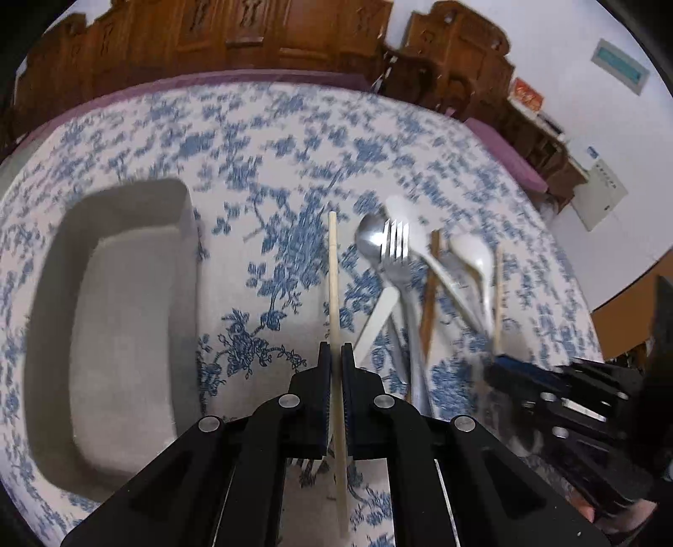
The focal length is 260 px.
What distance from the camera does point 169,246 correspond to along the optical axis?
17.8 cm

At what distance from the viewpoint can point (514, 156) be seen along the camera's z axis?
0.838 metres

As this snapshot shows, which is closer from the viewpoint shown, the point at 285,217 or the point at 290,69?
the point at 285,217

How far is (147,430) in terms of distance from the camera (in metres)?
0.112

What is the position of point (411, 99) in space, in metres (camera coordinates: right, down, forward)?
(0.235, -0.583, 0.630)

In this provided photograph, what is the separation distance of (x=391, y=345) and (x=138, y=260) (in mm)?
212

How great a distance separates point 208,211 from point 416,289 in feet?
0.646

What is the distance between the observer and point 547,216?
3.912 ft

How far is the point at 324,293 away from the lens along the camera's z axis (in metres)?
0.193

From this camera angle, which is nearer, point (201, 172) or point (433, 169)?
point (201, 172)

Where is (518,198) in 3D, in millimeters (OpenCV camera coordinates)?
(354, -170, 390)

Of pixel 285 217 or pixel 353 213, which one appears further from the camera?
pixel 353 213

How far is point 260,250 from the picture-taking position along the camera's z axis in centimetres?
19.8

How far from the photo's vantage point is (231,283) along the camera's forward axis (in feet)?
0.587

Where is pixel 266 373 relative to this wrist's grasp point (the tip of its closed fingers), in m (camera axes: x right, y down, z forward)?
(-0.044, 0.021, 0.024)

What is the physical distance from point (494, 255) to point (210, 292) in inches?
11.89

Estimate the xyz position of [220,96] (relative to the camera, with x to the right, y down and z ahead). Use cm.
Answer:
(-20.9, -34.3, 33.7)

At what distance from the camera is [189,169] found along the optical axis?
22.7 centimetres

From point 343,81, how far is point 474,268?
3.147 ft

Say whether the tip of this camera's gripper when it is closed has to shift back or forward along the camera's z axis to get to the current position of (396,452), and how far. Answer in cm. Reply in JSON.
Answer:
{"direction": "back", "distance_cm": 7.2}

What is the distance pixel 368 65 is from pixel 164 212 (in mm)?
1160

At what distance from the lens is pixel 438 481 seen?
46 millimetres

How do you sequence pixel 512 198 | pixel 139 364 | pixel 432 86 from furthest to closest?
pixel 432 86
pixel 512 198
pixel 139 364

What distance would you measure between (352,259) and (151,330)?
16.7cm

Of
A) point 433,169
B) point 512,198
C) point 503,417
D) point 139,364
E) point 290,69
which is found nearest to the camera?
point 139,364

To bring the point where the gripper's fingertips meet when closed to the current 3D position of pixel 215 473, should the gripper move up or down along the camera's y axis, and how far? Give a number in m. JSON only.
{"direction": "down", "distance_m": 0.018}

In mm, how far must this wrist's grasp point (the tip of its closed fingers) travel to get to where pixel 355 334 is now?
53
